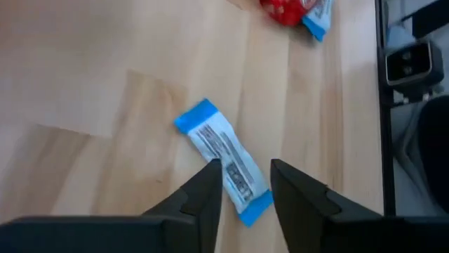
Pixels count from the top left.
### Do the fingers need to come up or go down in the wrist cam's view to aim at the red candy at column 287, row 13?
Up

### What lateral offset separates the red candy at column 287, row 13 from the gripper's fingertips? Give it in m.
Right by 0.047 m

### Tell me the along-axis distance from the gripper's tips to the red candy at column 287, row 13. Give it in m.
0.141 m

